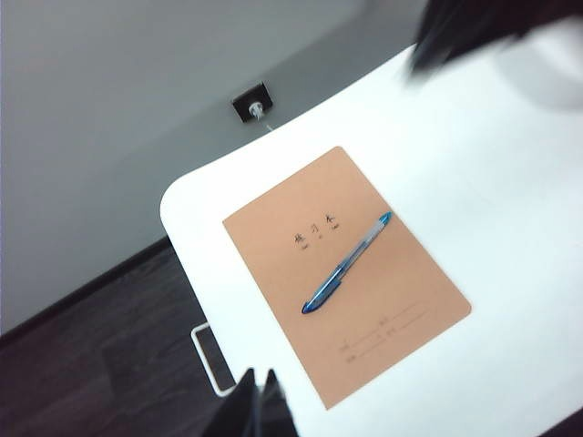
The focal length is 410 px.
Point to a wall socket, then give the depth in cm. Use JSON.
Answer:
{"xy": [250, 99], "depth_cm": 98.7}

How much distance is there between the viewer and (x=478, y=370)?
0.401 meters

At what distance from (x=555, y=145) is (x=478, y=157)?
0.081 meters

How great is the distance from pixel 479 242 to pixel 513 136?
0.454ft

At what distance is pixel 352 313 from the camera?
0.446m

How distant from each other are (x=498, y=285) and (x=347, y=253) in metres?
0.159

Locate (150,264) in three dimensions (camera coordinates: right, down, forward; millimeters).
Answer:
(-478, 145, 1334)

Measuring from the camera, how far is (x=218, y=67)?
873mm

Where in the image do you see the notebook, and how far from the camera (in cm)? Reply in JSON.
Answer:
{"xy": [272, 246], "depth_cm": 49.9}

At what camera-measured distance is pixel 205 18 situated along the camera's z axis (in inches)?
30.24

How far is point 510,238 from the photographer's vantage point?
0.442m

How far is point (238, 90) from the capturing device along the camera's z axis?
0.951 metres

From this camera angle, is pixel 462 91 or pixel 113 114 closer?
pixel 462 91

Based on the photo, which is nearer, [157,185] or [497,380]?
[497,380]

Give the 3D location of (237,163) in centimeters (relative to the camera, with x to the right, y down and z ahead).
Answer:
(-8.4, -7.6, 56.0)

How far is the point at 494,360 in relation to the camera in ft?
1.314

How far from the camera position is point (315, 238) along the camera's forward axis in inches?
19.30

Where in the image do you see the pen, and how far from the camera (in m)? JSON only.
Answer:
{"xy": [347, 263], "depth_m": 0.466}

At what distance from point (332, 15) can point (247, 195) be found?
1.893ft

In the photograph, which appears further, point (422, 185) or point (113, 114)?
point (113, 114)
